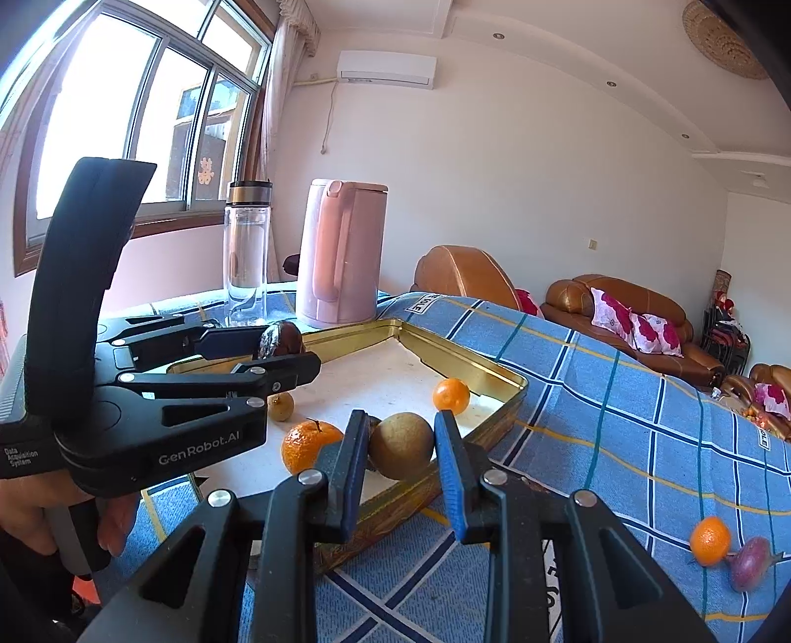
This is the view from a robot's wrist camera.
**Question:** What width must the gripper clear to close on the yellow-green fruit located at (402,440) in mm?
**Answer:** 27

